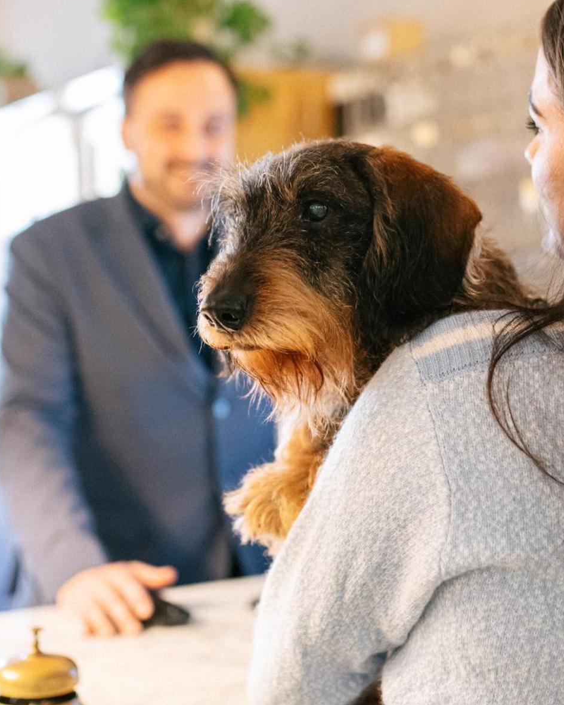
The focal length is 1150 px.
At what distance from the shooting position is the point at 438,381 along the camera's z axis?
2.38 feet

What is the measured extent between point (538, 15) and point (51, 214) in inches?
43.0

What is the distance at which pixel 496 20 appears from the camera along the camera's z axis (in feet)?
8.92

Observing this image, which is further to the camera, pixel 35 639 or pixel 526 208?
pixel 526 208

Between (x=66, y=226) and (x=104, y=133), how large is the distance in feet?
5.37

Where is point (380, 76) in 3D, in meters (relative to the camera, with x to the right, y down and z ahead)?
(0.25, -0.71, 2.94)

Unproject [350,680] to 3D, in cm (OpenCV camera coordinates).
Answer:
(5, 24, 85)

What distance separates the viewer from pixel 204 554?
85.7 inches

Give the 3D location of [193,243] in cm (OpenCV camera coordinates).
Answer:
(-17, -21, 217)

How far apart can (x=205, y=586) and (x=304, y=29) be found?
2.33 metres

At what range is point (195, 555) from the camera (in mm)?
2185

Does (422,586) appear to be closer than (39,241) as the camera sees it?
Yes

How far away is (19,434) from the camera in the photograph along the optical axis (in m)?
2.04

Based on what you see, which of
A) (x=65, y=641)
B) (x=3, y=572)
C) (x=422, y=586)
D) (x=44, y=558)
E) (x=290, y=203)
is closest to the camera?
(x=422, y=586)

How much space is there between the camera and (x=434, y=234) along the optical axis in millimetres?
865

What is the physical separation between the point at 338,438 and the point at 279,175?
22 cm

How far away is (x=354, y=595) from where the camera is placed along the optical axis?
0.76 m

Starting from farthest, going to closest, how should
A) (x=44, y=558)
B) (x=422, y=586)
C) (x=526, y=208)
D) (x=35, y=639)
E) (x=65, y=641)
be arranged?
(x=526, y=208) > (x=44, y=558) > (x=65, y=641) > (x=35, y=639) > (x=422, y=586)

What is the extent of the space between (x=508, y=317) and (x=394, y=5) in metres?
2.62

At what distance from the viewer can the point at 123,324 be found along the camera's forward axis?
2.16 metres

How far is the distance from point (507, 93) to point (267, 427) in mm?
1031

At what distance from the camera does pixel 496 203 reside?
2.36 m

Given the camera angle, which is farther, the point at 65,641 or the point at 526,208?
the point at 526,208
